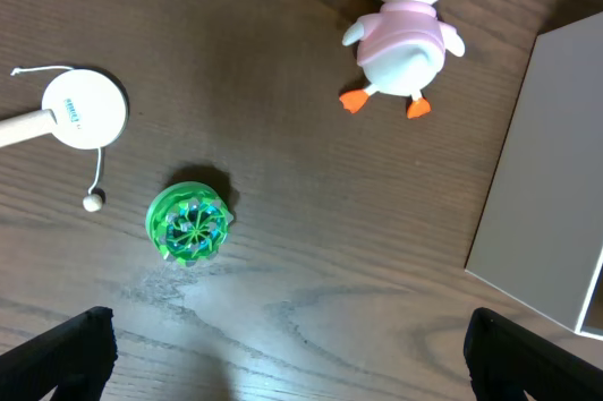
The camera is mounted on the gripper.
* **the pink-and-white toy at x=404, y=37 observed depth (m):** 0.216
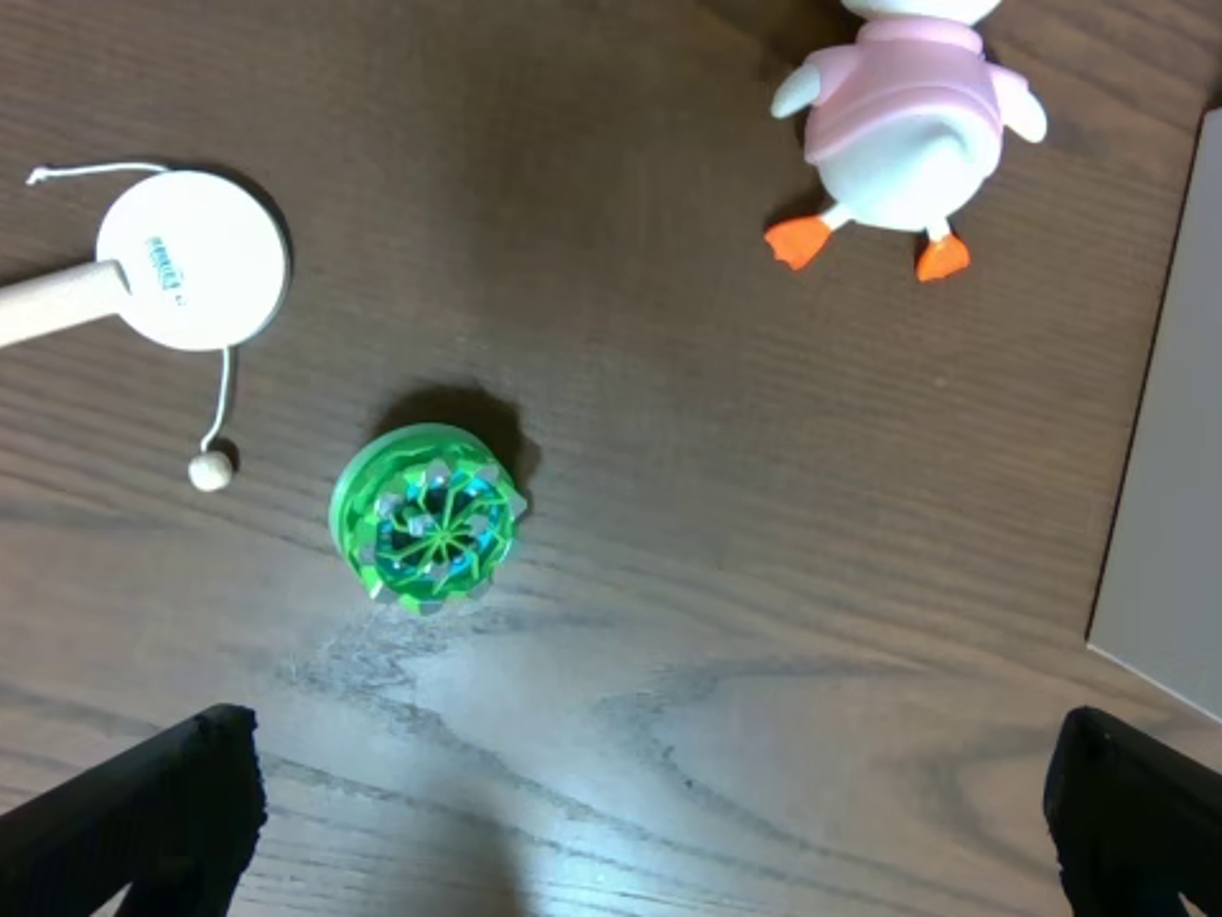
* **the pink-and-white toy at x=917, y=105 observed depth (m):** 0.215
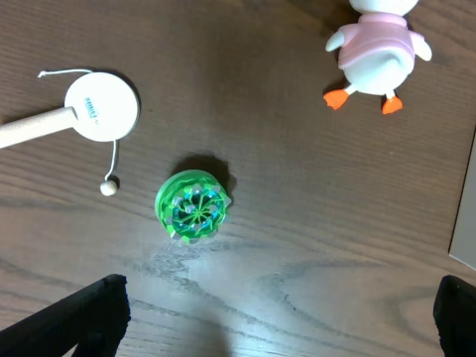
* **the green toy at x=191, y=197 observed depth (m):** 0.228
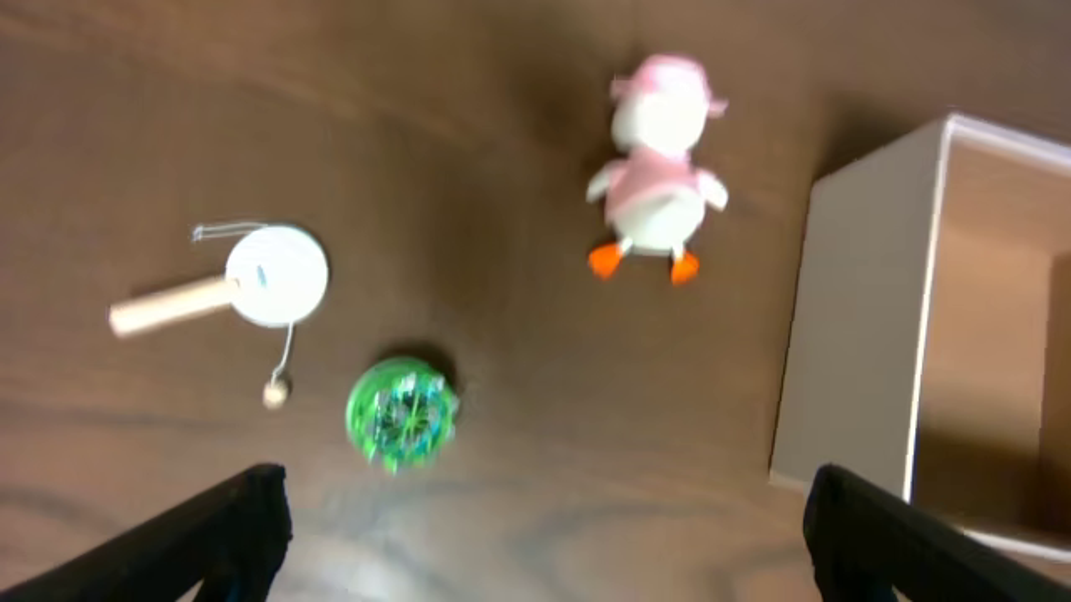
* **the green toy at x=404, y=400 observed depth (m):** 0.261
